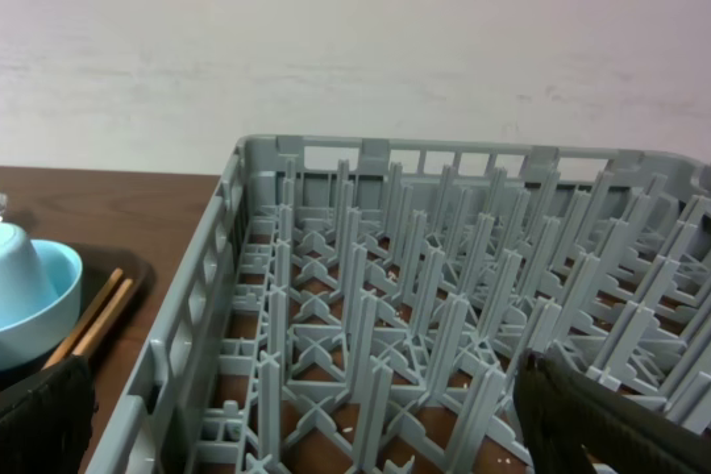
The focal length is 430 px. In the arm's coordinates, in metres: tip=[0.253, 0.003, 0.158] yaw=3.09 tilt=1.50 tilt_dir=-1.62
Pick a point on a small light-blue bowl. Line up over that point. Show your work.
Small light-blue bowl: pixel (4, 348)
Spot straight below the gripper: below the image
Gap right in the image ~ -0.192 m
Gap up in the image ~ 0.140 m
Image right, in the arm's axes = (cos(yaw), sin(yaw)) = (cos(3.09), sin(3.09)) = (-0.999, 0.052)
Image up, in the arm's axes = (-sin(yaw), cos(yaw)) = (-0.052, -0.999)
Move = gap right * image right + gap up * image up = -0.192 * (-0.999, 0.052) + 0.140 * (-0.052, -0.999) = (0.185, -0.150) m
Goal = tip + move = (0.253, 0.003) + (0.185, -0.150) = (0.438, -0.147) m
Distance to move = sqrt(0.185**2 + (-0.150)**2) = 0.238 m
Lined up before the move (within 0.02 m)? 0.238 >= 0.02, so no
